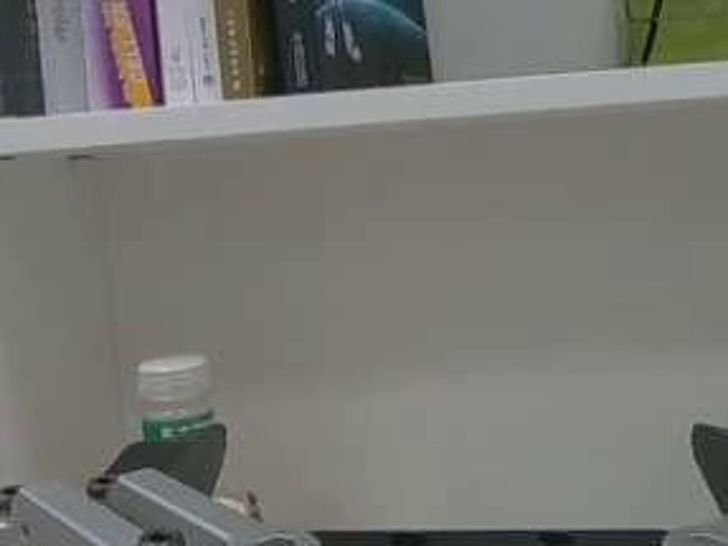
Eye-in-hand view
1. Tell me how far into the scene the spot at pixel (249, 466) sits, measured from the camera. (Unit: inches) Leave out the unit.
31.0
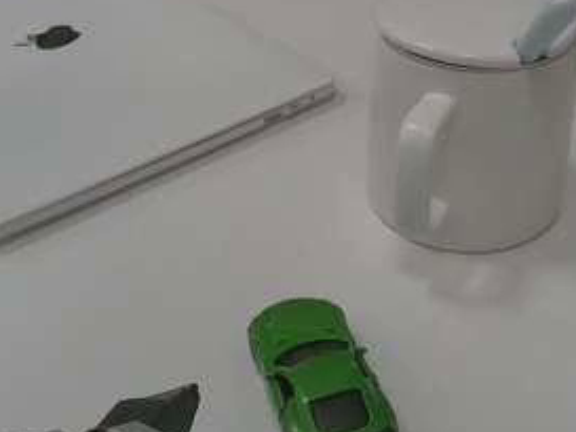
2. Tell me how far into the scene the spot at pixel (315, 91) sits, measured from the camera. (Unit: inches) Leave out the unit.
18.1
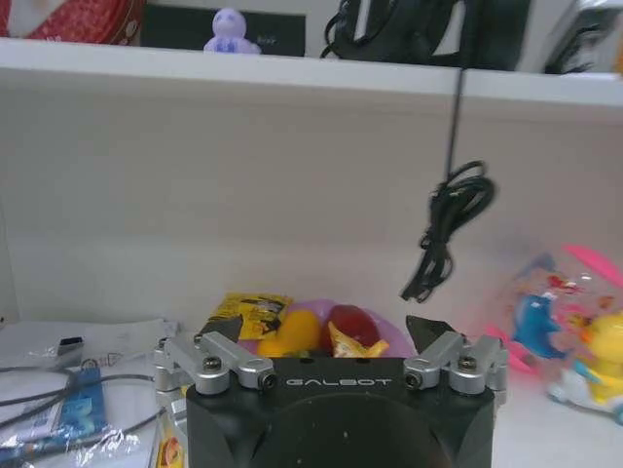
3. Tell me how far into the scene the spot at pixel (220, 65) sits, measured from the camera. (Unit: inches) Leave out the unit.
10.6
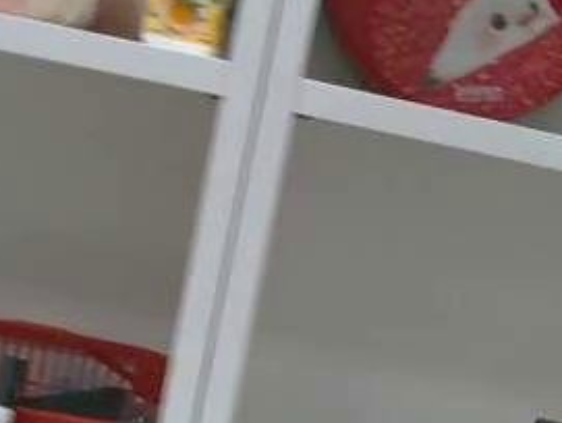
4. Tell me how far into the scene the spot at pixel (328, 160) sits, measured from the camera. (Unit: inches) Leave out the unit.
26.1
